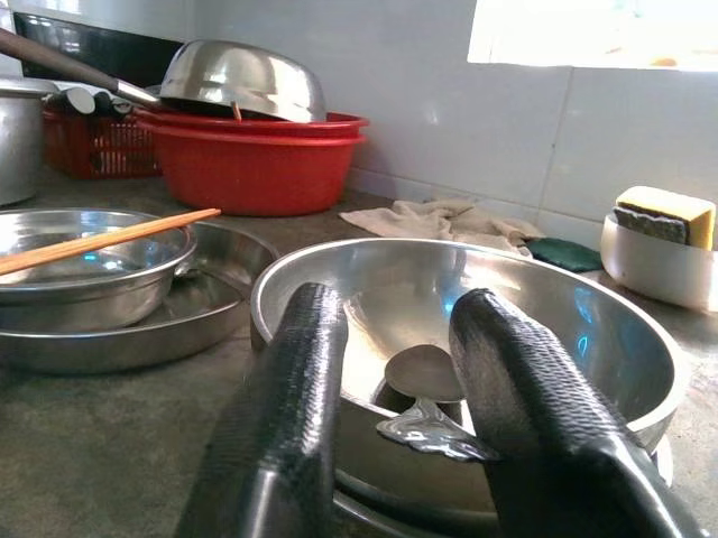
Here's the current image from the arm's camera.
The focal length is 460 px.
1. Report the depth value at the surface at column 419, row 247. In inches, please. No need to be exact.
9
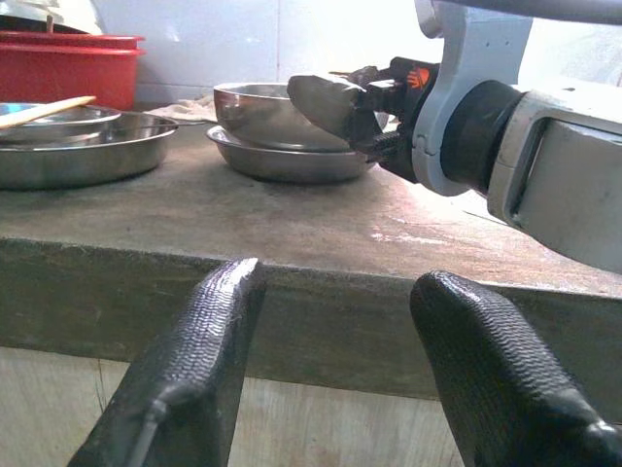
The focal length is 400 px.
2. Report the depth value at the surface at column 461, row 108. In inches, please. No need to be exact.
6
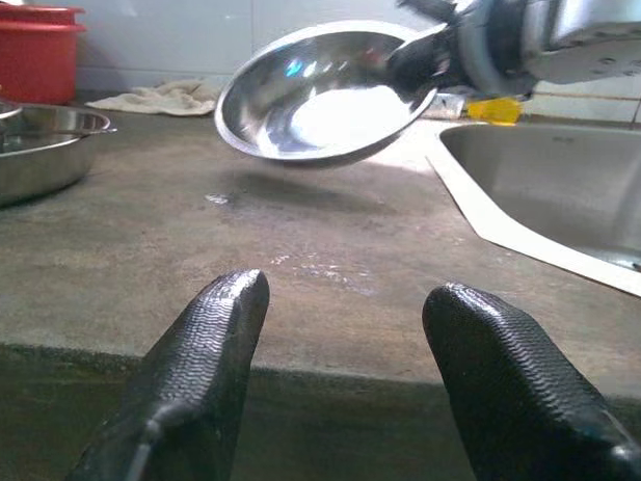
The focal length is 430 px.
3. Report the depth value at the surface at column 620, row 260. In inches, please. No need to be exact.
24
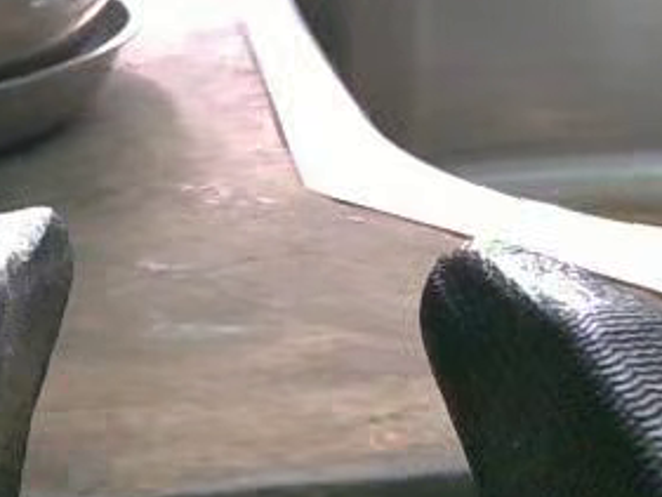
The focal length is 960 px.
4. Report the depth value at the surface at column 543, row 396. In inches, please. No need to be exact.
3
